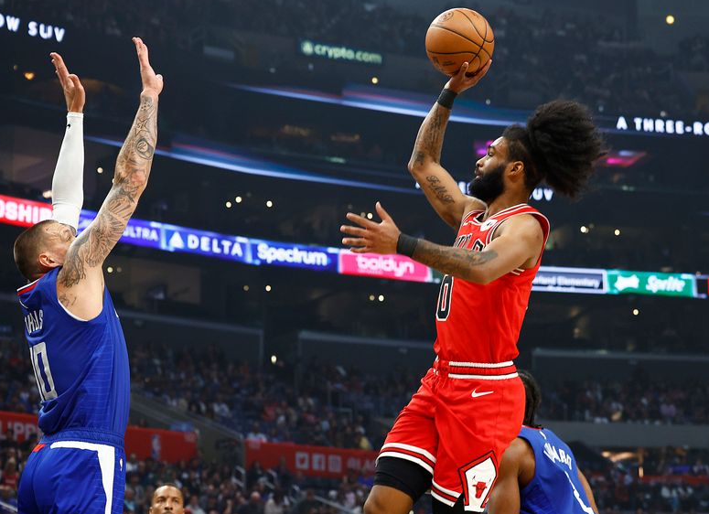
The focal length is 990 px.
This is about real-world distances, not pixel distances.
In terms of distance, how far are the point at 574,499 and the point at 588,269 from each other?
111 feet

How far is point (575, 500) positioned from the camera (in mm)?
5194

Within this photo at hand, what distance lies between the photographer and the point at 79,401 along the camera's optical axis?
4285 mm

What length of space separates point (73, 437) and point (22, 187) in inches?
1047

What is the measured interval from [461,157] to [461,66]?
35009 millimetres

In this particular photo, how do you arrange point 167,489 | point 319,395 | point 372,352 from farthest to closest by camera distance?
point 372,352
point 319,395
point 167,489

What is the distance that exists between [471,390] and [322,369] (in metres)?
29.1

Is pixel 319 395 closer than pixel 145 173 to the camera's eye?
No

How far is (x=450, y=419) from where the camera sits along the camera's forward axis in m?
4.57

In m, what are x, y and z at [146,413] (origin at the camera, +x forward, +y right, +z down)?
(25.74, -5.42, 4.10)

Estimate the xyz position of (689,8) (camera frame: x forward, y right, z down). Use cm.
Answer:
(4819, 1633, -1211)

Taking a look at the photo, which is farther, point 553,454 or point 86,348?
point 553,454

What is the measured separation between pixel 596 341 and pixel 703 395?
5161mm

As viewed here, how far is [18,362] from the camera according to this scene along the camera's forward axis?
24.3 metres

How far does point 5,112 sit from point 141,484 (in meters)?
16.4

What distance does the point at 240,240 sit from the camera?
113 ft

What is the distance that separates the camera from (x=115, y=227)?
14.4ft

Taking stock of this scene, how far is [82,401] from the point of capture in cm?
428

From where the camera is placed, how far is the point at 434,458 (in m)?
4.60

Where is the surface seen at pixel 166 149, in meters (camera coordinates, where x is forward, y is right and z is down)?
(33.58, -6.38, -3.66)

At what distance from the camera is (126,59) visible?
3204cm

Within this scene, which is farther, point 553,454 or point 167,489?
point 167,489

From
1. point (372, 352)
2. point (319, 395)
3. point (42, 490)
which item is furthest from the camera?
point (372, 352)
